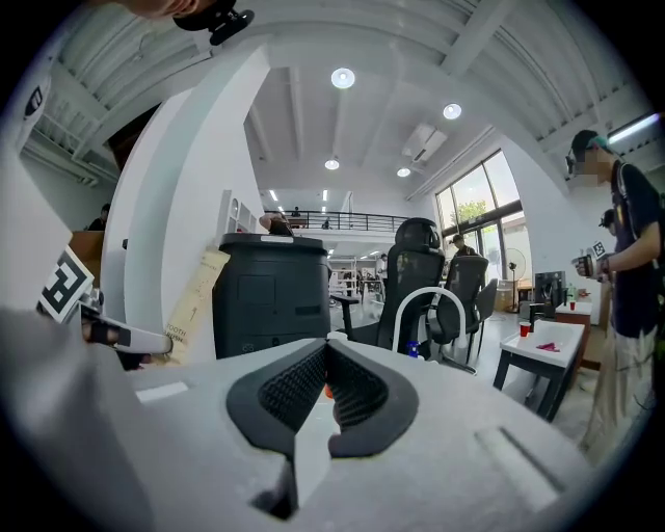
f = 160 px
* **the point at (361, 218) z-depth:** 5690 millimeters
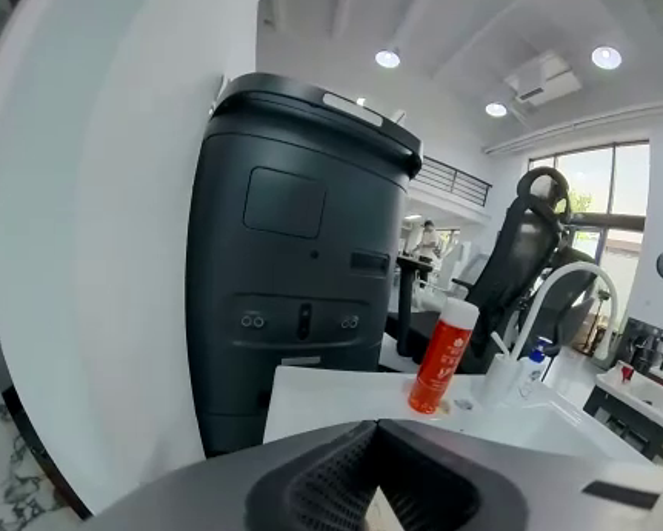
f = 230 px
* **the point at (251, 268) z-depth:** 475 millimeters
